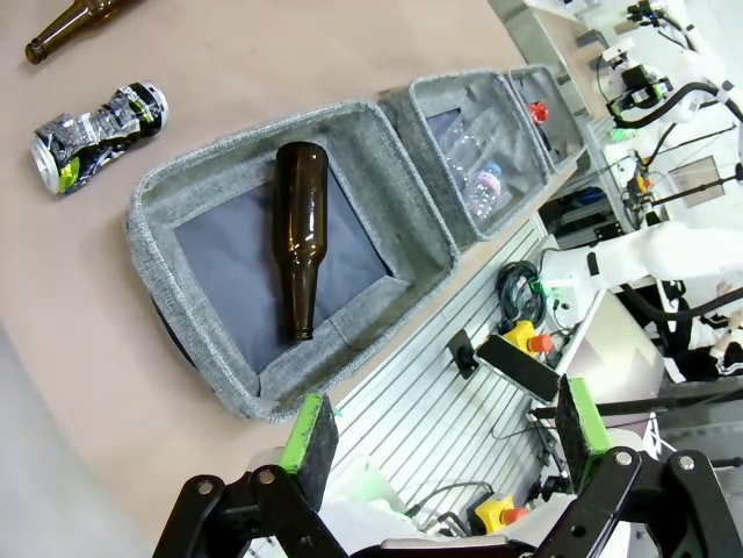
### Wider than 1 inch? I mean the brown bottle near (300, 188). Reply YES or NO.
YES.

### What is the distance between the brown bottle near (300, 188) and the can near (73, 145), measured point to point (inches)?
8.6 inches.

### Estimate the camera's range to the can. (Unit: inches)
10.8 inches.

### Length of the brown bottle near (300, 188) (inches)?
7.7 inches.

